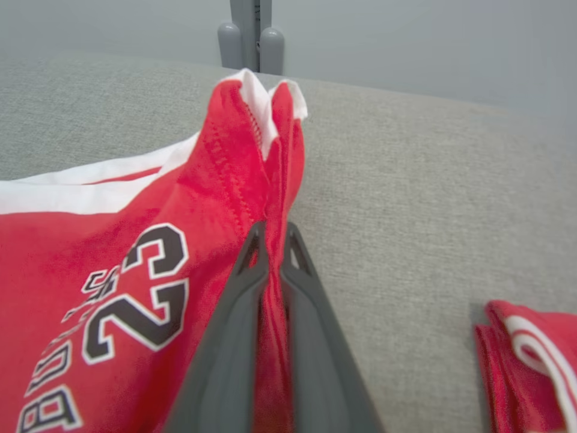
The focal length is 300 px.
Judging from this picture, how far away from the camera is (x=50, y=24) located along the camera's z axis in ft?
1.632

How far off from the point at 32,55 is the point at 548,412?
0.403 meters

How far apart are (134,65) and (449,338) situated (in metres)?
0.286

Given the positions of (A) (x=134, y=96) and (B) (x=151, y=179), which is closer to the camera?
(B) (x=151, y=179)

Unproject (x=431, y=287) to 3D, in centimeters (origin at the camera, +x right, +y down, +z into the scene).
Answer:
(7.0, 3.5, 14.7)

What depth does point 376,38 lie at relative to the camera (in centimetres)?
44.0

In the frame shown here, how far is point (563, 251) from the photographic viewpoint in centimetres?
16.5

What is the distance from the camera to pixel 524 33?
39.5cm

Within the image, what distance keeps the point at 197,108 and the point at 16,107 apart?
12.9 centimetres

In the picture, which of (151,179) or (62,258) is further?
(151,179)

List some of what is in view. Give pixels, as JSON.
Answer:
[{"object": "red garment", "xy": [42, 258]}]

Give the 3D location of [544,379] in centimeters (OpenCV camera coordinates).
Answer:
(9.9, 6.3, 11.3)

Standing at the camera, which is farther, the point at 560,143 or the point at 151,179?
the point at 560,143

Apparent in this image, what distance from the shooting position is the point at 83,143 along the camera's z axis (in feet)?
0.580

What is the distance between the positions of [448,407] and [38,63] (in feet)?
1.178

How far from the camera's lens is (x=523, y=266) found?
0.158 metres

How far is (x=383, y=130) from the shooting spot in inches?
8.11

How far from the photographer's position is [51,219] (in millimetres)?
135
